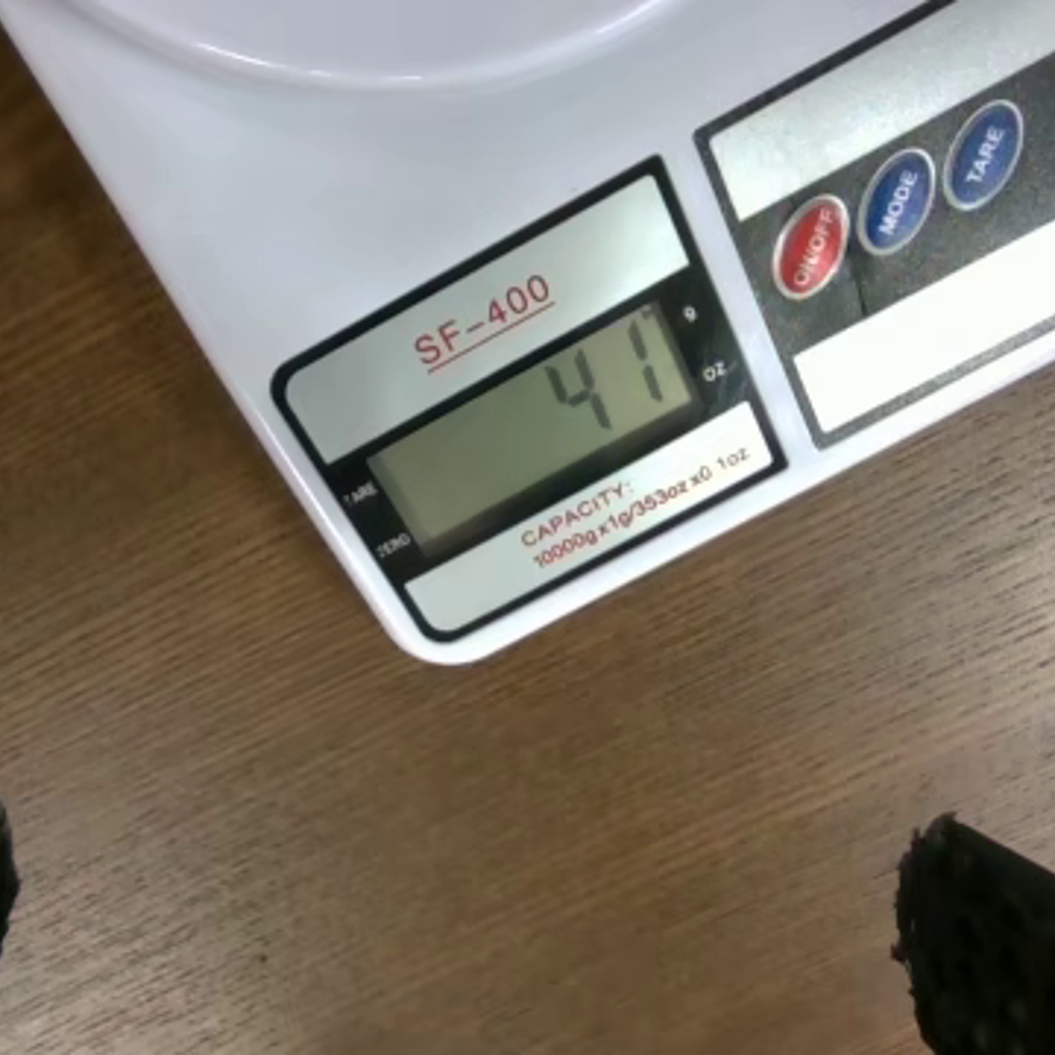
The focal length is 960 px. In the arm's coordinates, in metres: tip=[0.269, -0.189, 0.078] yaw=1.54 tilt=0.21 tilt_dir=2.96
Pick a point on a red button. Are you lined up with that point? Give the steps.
Red button: at (813, 238)
Spot straight below the gripper: (455, 623)
Offset right in the picture ≈ 0.055 m
Offset up in the picture ≈ 0.065 m
Picture right, in the arm's axes = (cos(yaw), sin(yaw)) = (cos(1.54), sin(1.54)) = (0.031, 1.000)
Picture up, in the arm's axes = (-sin(yaw), cos(yaw)) = (-1.000, 0.031)
Move = offset right × picture right + offset up × picture up = 0.055 × (0.031, 1.000) + 0.065 × (-1.000, 0.031) = (-0.063, 0.057) m
Goal = tip + move = (0.269, -0.189) + (-0.063, 0.057) = (0.206, -0.132) m
Length of the move = √((-0.063)² + 0.057²) = 0.085 m
Lined up (within 0.02 m)? 0.085 ≥ 0.02, so no
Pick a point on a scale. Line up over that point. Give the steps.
Scale: at (599, 253)
Spot straight below the gripper: (455, 623)
Offset right in the picture ≈ 0.021 m
Offset up in the picture ≈ 0.062 m
Picture right, in the arm's axes = (cos(yaw), sin(yaw)) = (cos(1.54), sin(1.54)) = (0.031, 1.000)
Picture up, in the arm's axes = (-sin(yaw), cos(yaw)) = (-1.000, 0.031)
Move = offset right × picture right + offset up × picture up = 0.021 × (0.031, 1.000) + 0.062 × (-1.000, 0.031) = (-0.061, 0.023) m
Goal = tip + move = (0.269, -0.189) + (-0.061, 0.023) = (0.208, -0.166) m
Length of the move = √((-0.061)² + 0.023²) = 0.065 m
Lined up to begin with (within 0.02 m)? 0.065 ≥ 0.02, so no
